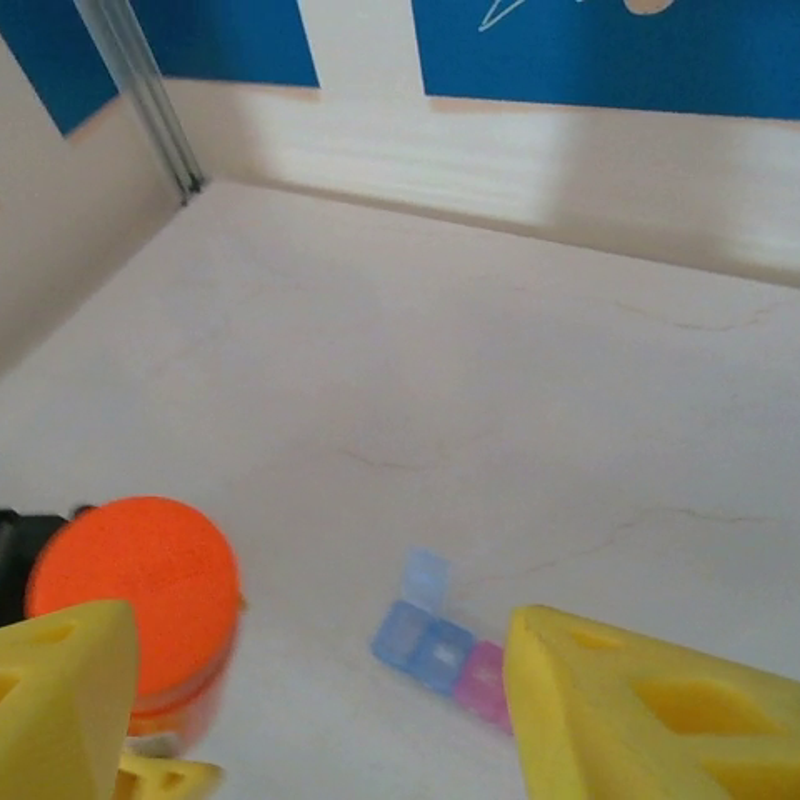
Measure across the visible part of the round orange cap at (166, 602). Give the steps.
True size ≈ 5.1 cm
Edges: (67, 527), (228, 649)
Size in the image = √((228 - 67)² + (649 - 527)²) = 202 px
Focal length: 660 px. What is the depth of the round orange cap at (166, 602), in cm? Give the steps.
Depth = focal length · true size / size in the image = 660 · 5.1 / 202 = 16.7 cm
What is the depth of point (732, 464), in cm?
44.2
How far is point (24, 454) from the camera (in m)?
0.638
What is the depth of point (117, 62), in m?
0.788
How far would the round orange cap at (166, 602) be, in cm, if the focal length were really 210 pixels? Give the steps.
Depth = focal length · true size / size in the image = 210 · 5.1 / 202 = 5.3 cm
